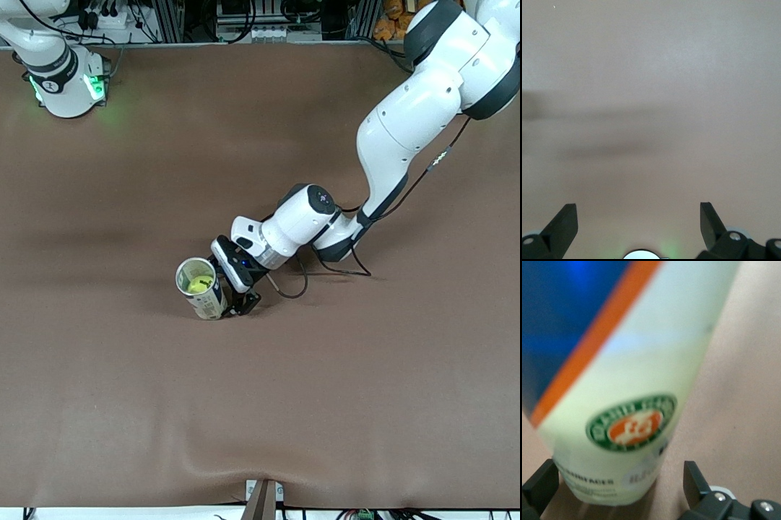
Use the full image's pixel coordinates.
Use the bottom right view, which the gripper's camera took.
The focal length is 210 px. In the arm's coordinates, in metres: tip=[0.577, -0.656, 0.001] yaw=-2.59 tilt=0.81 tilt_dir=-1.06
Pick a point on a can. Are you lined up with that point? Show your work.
Can: at (622, 369)
Where the gripper would land if lowered vertically: (621, 473)
Gap right in the picture: about 0.003 m
Gap up in the picture: about -0.015 m, ignoring height (the point only appears above the landing spot because of the viewpoint)
Picture right, in the arm's axes = (cos(yaw), sin(yaw)) = (cos(-2.59), sin(-2.59)) = (-0.852, -0.524)
Picture up, in the arm's axes = (-sin(yaw), cos(yaw)) = (0.524, -0.852)
Move = gap right * picture right + gap up * picture up = 0.003 * (-0.852, -0.524) + (-0.015) * (0.524, -0.852) = (-0.010, 0.011) m
Goal = tip + move = (0.577, -0.656) + (-0.010, 0.011) = (0.567, -0.645) m
Distance to move = sqrt((-0.010)^2 + 0.011^2) = 0.015 m
Lined up (within 0.02 m)? 0.015 < 0.02, so yes
